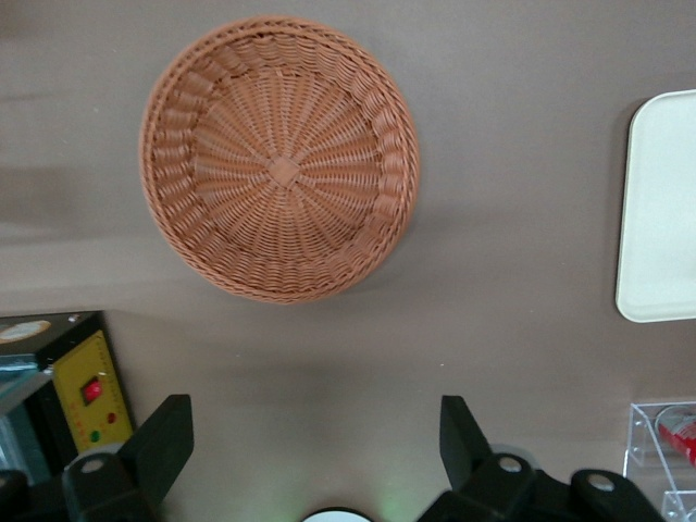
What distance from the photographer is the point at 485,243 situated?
50.8cm

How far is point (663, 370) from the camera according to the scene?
0.547 metres

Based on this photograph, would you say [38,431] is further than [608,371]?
No

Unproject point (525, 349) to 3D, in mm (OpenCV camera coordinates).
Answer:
(228, 108, 548)

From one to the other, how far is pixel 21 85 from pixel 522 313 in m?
0.652

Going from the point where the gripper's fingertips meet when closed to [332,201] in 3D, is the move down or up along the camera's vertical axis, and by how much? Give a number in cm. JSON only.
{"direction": "up", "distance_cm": 12.7}

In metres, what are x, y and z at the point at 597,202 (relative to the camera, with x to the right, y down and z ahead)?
(0.286, -0.074, 0.486)

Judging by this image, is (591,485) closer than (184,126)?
Yes

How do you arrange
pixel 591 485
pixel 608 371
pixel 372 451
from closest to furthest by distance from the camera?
pixel 591 485, pixel 608 371, pixel 372 451

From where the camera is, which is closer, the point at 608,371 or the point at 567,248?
the point at 567,248

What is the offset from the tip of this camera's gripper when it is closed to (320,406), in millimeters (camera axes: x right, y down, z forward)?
(-31, 143, 427)

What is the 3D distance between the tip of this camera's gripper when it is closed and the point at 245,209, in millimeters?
369

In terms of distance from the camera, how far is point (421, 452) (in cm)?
60.6

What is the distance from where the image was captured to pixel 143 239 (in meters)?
0.528

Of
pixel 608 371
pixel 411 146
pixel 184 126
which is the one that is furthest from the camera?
pixel 608 371

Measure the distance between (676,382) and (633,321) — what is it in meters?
0.119

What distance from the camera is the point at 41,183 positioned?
512 mm

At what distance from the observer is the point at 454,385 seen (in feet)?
1.869

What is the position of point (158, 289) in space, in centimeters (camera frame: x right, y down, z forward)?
(-25.1, 3.0, 54.8)

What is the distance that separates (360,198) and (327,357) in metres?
0.220

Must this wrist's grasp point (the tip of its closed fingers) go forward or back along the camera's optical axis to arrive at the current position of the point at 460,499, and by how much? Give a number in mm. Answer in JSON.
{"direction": "back", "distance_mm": 78}

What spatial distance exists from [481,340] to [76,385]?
0.500m

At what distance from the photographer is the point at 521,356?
1.809 feet

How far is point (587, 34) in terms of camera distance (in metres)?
0.435

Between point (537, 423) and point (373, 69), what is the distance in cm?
50.4

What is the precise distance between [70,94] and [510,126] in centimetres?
49.9

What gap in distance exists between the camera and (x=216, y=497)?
651mm
